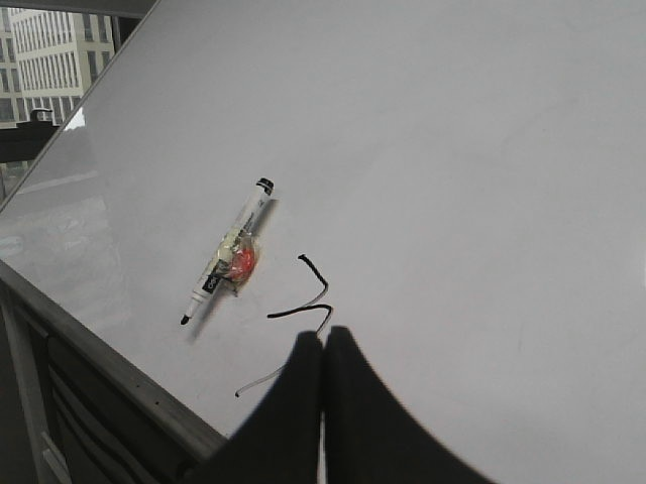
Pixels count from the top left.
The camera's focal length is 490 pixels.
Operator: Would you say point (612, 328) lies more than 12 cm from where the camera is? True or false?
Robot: true
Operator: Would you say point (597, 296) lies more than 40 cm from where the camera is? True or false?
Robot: false
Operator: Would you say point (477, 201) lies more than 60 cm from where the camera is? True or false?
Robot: false
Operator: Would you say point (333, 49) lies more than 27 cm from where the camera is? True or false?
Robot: true
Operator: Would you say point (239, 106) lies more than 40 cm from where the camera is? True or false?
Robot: true
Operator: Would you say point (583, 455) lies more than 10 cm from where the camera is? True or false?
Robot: true
